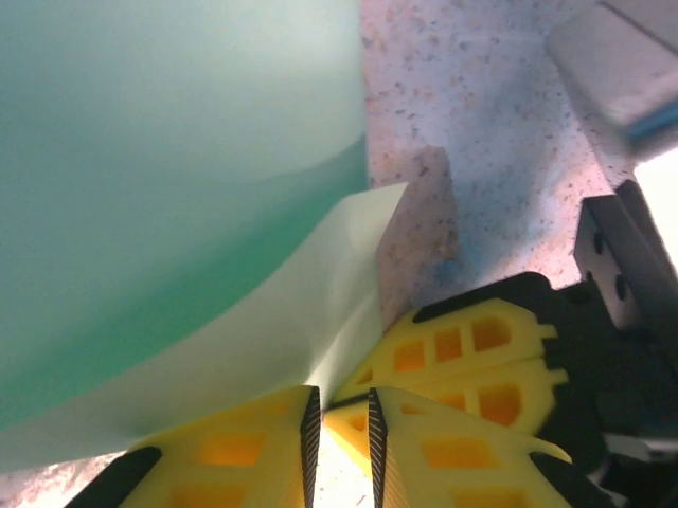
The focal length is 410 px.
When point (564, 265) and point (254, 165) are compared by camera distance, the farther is point (564, 265).
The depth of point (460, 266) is 0.14m.
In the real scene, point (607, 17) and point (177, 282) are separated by 0.08m, point to point.
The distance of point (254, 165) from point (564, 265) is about 0.18m.
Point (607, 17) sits 0.06m from the camera.
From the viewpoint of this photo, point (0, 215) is 0.06m away.
